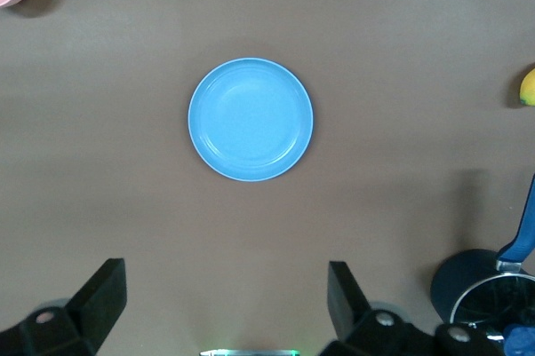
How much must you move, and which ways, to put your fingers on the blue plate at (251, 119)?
right 1.2 centimetres; up 5.3 centimetres; forward 41.4 centimetres
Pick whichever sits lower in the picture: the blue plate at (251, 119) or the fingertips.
the fingertips
